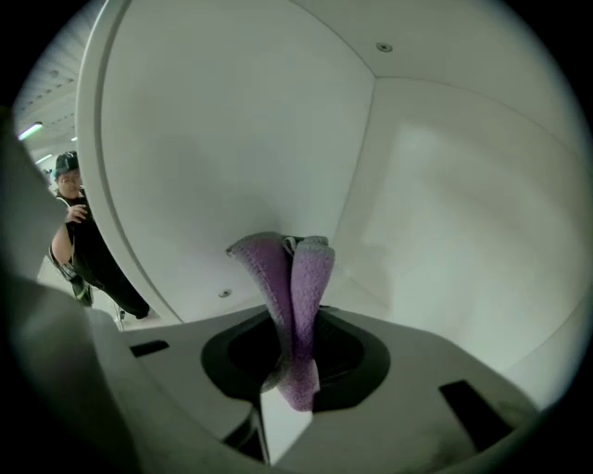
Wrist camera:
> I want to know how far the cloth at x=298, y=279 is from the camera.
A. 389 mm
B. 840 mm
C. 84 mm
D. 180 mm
C
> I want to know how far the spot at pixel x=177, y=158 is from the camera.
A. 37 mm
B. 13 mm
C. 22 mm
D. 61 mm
D
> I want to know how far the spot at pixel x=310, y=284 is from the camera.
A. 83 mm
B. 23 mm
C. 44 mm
A
